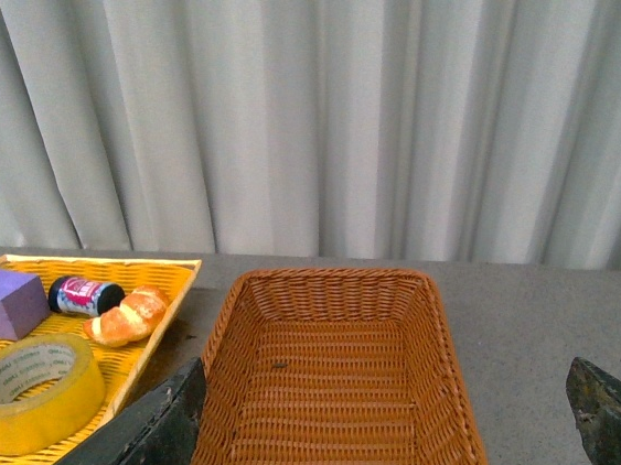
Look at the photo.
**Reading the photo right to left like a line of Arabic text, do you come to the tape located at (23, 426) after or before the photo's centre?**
After

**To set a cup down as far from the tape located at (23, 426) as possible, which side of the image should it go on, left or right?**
Right

